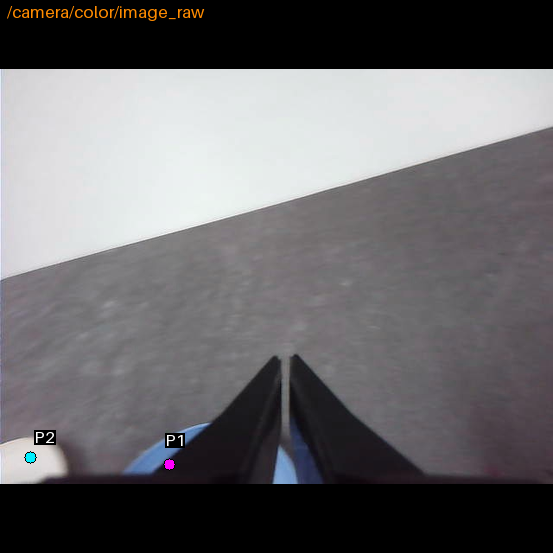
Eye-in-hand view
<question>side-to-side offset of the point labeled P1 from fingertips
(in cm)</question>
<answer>2.1 cm left</answer>
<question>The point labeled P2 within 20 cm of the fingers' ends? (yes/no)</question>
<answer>no</answer>
